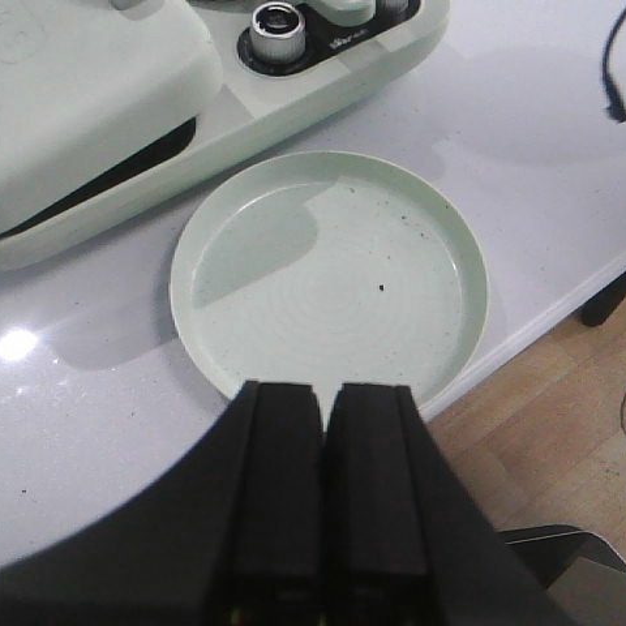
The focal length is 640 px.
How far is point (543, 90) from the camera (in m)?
0.474
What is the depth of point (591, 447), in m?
1.144
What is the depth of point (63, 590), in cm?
6.2
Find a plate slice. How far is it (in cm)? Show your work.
Pixel: (325, 270)
Edge pixels: (175, 256), (486, 307)
Apparent span = √((486 − 175)² + (307 − 256)²) = 315 px
True span ≈ 18.4 cm
Depth = focal length × true span ÷ apparent span = 640 × 18.4 ÷ 315 = 37.4 cm
